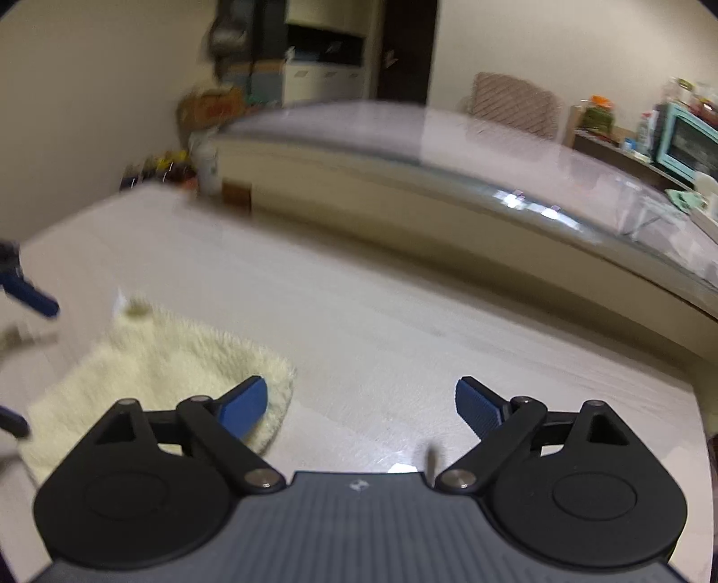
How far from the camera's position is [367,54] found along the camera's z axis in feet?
8.544

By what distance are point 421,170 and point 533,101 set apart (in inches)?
52.99

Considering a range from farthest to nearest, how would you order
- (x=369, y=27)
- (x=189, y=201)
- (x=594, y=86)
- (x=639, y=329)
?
1. (x=369, y=27)
2. (x=594, y=86)
3. (x=189, y=201)
4. (x=639, y=329)

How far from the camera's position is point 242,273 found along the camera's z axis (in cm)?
27.3

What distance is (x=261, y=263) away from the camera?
288mm

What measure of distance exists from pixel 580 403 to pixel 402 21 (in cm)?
352.2

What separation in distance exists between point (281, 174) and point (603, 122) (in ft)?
4.623

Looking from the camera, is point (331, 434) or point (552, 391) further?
point (552, 391)

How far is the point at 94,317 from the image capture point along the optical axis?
20.6 cm

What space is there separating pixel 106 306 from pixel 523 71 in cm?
168.0

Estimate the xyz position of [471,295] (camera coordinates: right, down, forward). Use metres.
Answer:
(0.093, -0.009, 0.274)

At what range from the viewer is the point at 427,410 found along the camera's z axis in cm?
18.2

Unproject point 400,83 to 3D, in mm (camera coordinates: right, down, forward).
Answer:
(384, -2169, 2726)

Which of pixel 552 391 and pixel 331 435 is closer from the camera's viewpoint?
pixel 331 435

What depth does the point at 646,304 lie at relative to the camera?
21.4 centimetres

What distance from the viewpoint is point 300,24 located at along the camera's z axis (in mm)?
1848

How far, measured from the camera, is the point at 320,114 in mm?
486

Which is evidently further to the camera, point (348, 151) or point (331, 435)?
point (348, 151)

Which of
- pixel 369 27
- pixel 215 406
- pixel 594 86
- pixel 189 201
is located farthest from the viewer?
pixel 369 27

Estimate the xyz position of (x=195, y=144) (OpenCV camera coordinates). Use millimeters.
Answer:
(-1066, -1044, 1789)

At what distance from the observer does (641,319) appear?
8.82 inches

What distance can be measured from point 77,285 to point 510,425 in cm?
35.2
